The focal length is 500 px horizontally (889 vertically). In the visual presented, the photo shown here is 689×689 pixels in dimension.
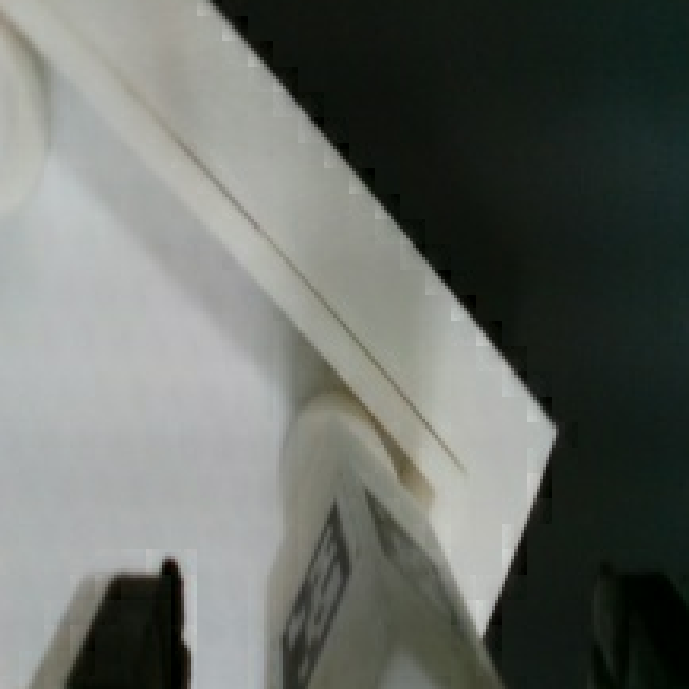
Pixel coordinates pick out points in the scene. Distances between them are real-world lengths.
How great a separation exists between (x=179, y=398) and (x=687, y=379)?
0.178m

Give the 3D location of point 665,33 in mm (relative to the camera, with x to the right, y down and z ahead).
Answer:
(110, -60, 170)

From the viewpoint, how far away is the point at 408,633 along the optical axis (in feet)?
0.240

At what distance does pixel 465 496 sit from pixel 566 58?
3.57 inches

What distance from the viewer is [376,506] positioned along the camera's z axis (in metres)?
0.090

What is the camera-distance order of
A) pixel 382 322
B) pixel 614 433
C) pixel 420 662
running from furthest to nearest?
pixel 614 433
pixel 382 322
pixel 420 662

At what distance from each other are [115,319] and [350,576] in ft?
0.314

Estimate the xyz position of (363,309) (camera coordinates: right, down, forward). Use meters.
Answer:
(0.005, -0.005, 0.132)

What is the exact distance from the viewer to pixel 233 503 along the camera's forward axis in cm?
15.8

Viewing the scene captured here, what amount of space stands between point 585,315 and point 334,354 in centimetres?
9.7

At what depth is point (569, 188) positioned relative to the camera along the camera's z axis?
169 mm

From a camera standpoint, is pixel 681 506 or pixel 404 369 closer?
pixel 404 369

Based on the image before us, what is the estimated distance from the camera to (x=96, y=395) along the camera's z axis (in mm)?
149

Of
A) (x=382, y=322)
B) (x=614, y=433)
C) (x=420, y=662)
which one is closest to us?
(x=420, y=662)

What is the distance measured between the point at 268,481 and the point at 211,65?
0.240ft

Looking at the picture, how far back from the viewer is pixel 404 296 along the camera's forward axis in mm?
133

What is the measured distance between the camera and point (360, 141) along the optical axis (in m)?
0.157

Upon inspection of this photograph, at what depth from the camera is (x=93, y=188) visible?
14.4 cm

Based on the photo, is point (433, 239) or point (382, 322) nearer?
point (382, 322)

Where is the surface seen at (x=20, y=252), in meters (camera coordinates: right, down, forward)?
(-0.091, -0.015, 0.143)

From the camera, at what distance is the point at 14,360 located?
0.476 feet

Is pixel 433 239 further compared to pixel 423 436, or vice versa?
pixel 433 239

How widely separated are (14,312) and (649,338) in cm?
20.5
